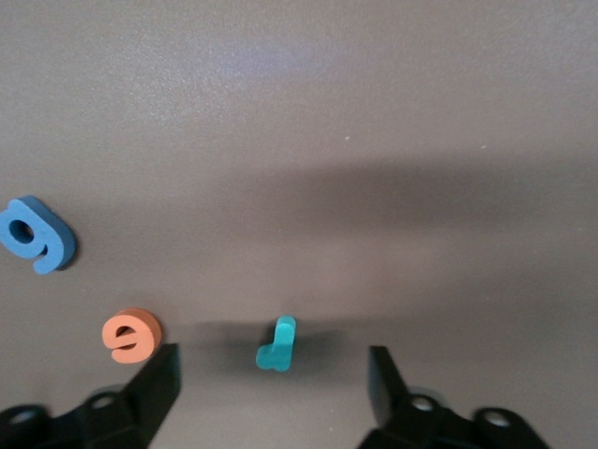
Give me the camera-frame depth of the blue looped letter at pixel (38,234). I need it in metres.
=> It's roughly 0.159 metres from the lens.
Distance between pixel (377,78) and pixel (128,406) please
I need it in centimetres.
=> roughly 14.7 centimetres
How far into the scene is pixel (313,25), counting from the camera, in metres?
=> Looks like 0.140 metres.
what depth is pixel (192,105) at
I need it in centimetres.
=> The camera is 15.0 centimetres from pixel (192,105).
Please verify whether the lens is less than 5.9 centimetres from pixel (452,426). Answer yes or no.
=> no
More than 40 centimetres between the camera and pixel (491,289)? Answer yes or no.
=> no
